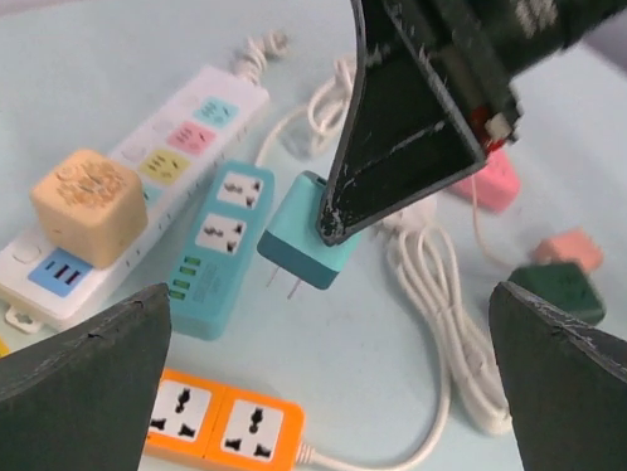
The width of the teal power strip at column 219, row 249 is 5.3 cm.
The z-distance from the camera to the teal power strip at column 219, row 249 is 42.7 cm.
